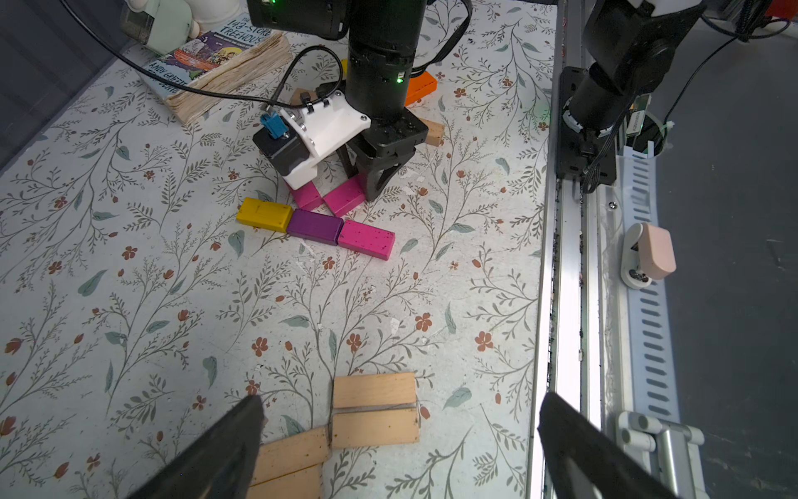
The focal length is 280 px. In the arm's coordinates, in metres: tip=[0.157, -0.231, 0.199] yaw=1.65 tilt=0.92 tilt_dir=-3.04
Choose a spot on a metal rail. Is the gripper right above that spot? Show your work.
Metal rail: at (570, 258)
Where the gripper would land: (405, 399)
Gap right in the image ≈ 0.189 m
Gap up in the image ≈ 0.132 m
Image right, in the arm's axes = (cos(yaw), sin(yaw)) = (cos(1.65), sin(1.65)) = (-0.079, 0.997)
Image up, in the arm's axes = (-sin(yaw), cos(yaw)) = (-0.997, -0.079)
Move = gap right · image right + gap up · image up = 0.189 · (-0.079, 0.997) + 0.132 · (-0.997, -0.079) = (-0.147, 0.178) m
Target = tip + move = (0.157, -0.231) + (-0.147, 0.178) = (0.010, -0.053) m
Distance to move = √((-0.147)² + 0.178²) = 0.231 m
Lined up (within 0.02 m)? 0.231 ≥ 0.02, so no
